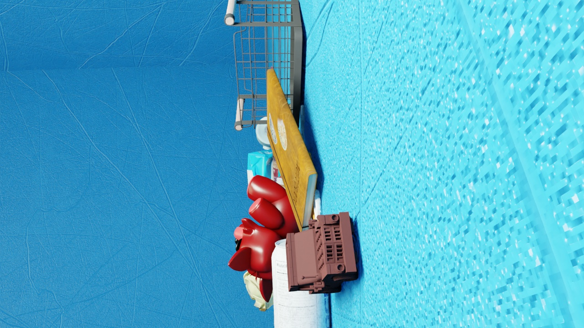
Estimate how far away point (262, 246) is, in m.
0.73
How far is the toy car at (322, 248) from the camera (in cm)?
45.4
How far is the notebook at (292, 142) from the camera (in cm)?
70.7
